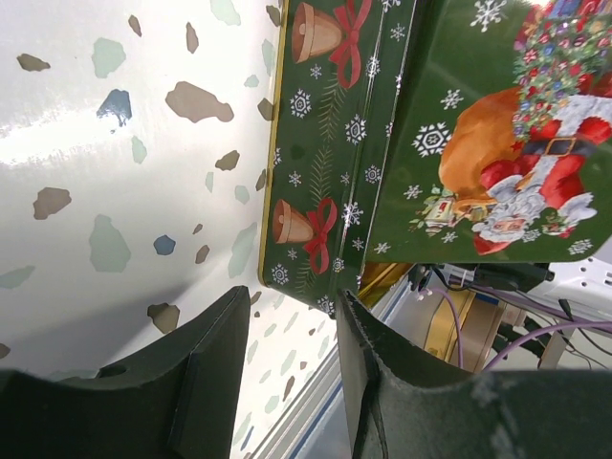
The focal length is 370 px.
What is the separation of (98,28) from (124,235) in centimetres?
6.0

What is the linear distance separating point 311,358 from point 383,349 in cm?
22.3

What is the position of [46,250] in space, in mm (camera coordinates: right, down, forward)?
(-73, 5, 101)

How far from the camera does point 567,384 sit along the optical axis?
33 millimetres

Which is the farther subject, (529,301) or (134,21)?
(529,301)

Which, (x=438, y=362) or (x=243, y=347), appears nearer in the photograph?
(x=438, y=362)

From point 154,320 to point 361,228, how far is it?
91mm

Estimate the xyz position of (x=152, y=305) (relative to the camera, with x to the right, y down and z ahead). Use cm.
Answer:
(-6.0, 2.7, 13.9)

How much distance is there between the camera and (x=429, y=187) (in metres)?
0.187

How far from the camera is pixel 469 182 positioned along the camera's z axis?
0.190 metres

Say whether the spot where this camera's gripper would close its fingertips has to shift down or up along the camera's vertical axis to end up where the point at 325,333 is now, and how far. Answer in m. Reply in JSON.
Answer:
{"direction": "down", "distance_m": 0.058}

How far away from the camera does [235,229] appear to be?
0.168m

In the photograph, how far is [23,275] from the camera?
98mm

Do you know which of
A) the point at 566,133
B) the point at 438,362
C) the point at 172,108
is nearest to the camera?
the point at 438,362

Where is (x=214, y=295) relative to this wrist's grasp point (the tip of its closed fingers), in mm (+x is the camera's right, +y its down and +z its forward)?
(-36, 4, 20)

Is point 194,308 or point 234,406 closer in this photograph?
point 234,406

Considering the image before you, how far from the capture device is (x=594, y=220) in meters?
0.219

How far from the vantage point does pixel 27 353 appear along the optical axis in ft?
0.344

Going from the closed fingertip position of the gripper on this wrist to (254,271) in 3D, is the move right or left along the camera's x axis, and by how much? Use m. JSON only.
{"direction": "left", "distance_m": 0.021}

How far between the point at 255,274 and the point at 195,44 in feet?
0.362

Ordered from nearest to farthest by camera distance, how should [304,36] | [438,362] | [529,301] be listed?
[438,362]
[304,36]
[529,301]

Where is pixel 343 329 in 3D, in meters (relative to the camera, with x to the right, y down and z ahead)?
(0.009, 0.029, 0.111)

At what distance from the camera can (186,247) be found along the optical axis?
0.476ft

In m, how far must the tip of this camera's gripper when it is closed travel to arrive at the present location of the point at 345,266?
0.031

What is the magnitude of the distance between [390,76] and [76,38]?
9.9cm

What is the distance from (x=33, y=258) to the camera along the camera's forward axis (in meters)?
0.099

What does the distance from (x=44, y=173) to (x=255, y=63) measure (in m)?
0.087
